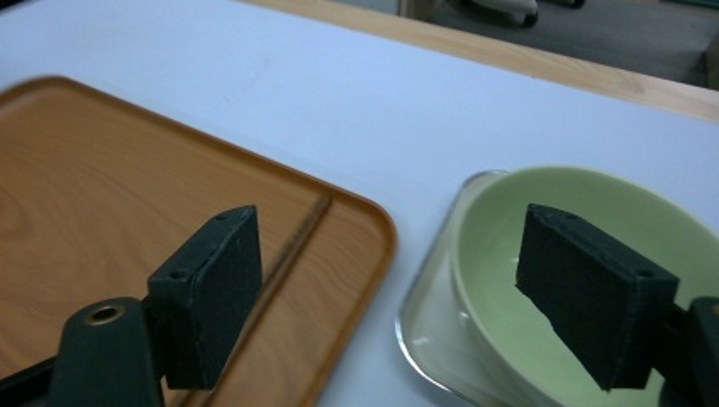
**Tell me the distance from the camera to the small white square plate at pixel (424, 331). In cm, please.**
20.1

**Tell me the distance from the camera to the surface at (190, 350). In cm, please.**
6.7

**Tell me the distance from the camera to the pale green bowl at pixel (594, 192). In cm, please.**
18.7

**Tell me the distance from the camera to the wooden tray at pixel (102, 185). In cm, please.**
26.8

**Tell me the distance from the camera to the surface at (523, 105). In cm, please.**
32.4

